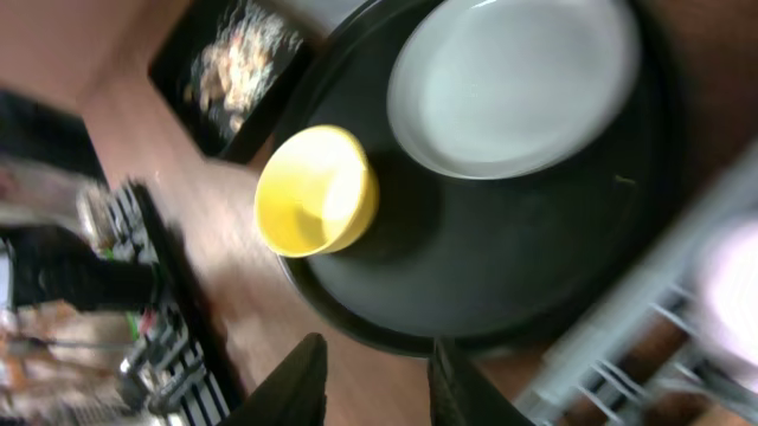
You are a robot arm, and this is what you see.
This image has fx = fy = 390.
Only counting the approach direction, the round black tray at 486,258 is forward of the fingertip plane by 19 centimetres.
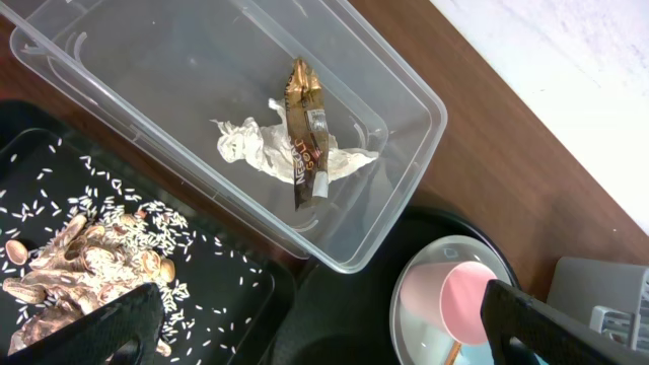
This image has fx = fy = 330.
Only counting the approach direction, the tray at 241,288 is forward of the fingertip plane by 17 centimetres.
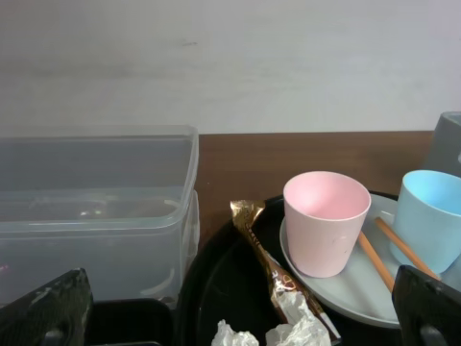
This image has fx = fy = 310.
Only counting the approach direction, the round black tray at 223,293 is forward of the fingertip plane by 14 centimetres.
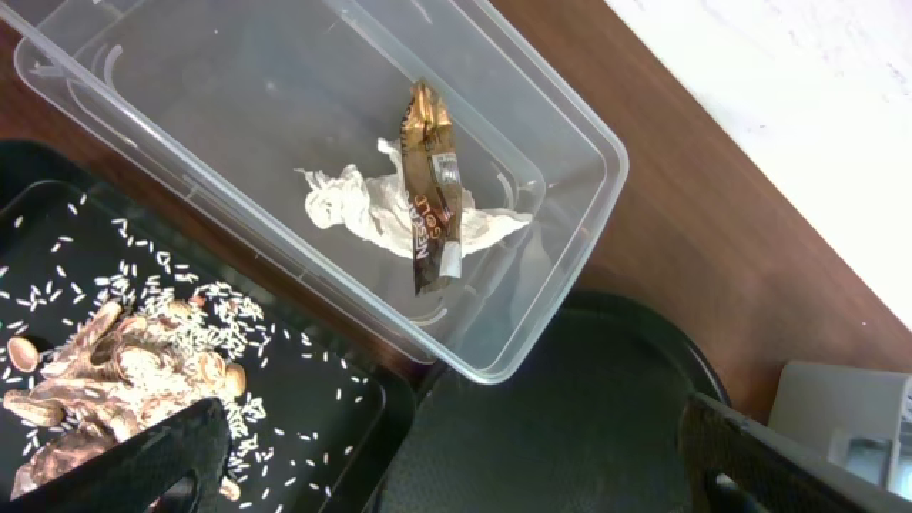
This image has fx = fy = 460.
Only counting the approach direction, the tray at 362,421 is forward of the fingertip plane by 16 centimetres.
